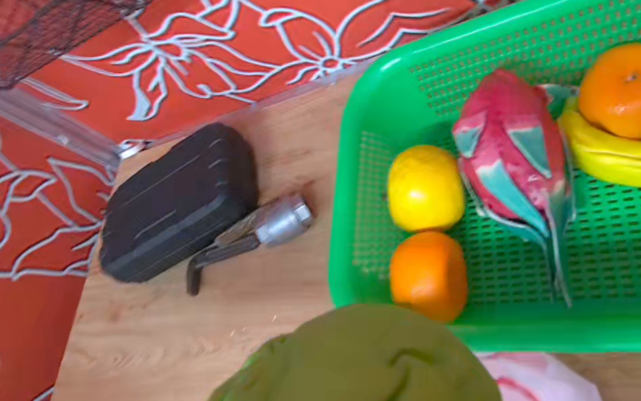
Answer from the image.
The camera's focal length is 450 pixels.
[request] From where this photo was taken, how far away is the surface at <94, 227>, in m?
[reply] 0.892 meters
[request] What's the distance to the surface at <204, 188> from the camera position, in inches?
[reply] 23.4 inches
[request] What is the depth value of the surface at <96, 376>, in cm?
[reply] 71.7 centimeters
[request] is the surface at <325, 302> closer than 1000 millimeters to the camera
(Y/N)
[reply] Y
